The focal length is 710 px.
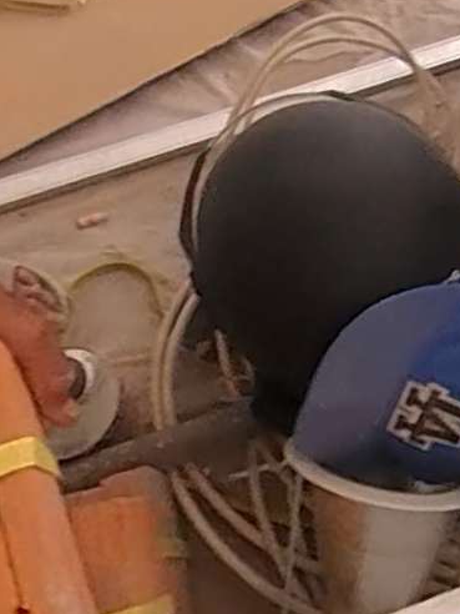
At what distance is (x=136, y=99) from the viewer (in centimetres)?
89.4

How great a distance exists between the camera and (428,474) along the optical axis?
582mm

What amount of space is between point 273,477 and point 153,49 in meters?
0.538

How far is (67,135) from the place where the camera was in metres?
0.880

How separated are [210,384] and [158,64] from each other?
1.337ft

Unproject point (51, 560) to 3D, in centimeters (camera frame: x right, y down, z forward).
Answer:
(-8.4, 11.8, 38.9)

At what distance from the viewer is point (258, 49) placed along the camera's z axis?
89.1 centimetres

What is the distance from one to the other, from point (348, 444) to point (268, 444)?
0.451ft

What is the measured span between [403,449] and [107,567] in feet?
0.732

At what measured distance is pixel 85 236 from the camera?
0.841 meters

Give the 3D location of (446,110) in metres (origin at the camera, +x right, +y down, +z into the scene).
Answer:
(0.268, -0.241, 0.831)

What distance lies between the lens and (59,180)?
863 millimetres

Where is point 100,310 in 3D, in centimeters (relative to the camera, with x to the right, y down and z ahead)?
(-14.1, -0.1, 82.3)

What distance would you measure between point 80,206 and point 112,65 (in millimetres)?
194

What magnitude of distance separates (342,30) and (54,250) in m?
0.445

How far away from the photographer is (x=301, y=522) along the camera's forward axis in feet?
2.352

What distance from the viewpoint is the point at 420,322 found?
500 mm

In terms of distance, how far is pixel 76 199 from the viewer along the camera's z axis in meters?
0.853
